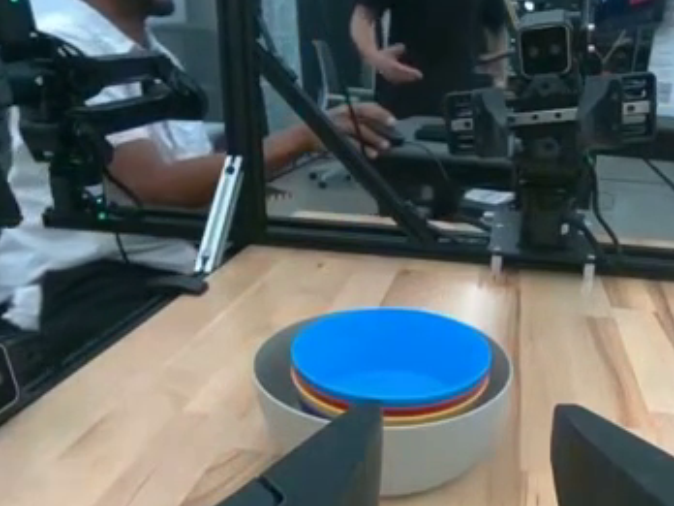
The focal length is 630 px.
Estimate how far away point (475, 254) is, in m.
0.767
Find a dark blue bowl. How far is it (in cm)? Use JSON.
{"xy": [390, 355], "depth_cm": 42.1}
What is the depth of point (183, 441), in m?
0.405
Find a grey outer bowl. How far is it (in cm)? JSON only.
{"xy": [432, 450], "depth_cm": 33.7}
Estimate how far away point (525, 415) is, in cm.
45.1
